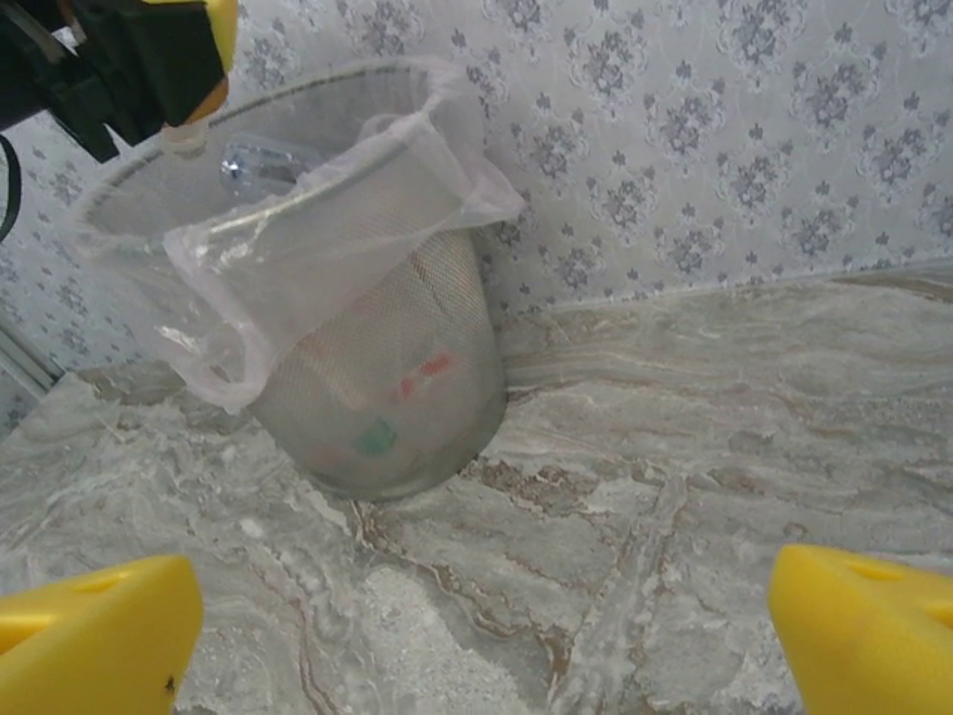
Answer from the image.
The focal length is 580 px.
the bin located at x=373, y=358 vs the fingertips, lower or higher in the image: Higher.
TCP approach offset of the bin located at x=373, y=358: 11 in.
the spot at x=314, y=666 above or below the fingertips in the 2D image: Below.
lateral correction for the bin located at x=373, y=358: Left.
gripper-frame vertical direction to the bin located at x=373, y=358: Down.
